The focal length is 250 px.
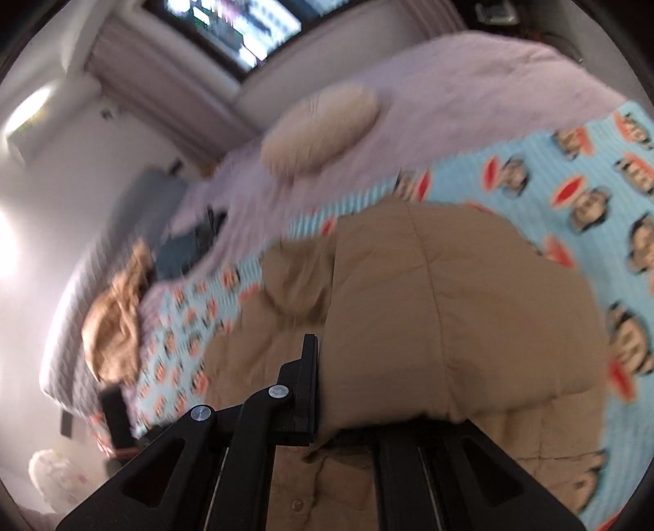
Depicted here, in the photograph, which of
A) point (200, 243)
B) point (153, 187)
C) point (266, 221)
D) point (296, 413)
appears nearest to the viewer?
point (296, 413)

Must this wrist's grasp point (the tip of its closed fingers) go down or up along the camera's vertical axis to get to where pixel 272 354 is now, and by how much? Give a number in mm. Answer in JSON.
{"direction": "down", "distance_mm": 62}

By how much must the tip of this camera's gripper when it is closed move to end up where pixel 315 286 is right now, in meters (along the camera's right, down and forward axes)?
(-0.007, -0.027, 0.165)

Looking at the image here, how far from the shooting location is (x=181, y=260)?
93.7 centimetres

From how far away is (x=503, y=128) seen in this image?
264mm

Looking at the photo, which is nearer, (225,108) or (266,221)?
(266,221)

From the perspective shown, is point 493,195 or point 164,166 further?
point 164,166

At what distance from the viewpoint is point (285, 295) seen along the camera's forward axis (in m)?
0.319

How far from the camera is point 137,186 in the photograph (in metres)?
1.274

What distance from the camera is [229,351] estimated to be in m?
0.369

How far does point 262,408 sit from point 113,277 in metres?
1.505

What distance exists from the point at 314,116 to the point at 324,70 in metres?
1.240

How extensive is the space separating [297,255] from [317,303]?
0.084 m

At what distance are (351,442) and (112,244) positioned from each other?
1.613m

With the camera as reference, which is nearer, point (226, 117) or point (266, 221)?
point (266, 221)

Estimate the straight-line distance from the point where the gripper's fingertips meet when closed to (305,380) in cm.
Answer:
4.4

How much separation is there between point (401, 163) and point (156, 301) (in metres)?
1.026

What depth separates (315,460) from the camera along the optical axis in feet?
0.702

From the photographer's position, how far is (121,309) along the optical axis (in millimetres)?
845

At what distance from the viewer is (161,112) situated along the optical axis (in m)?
1.392

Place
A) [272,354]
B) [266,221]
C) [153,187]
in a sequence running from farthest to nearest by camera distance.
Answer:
[153,187] > [266,221] > [272,354]

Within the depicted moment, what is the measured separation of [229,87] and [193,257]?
4.778ft

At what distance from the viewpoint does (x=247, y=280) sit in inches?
20.32

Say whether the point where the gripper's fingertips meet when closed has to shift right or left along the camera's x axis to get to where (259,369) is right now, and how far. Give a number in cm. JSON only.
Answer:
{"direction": "left", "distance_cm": 8.2}

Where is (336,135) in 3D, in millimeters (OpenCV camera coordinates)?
(36, -317, 492)

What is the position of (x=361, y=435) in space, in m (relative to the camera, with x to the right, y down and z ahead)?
(0.012, 0.048, 0.065)

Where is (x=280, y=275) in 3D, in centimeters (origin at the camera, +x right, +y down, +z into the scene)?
(-5.3, -0.5, 33.3)
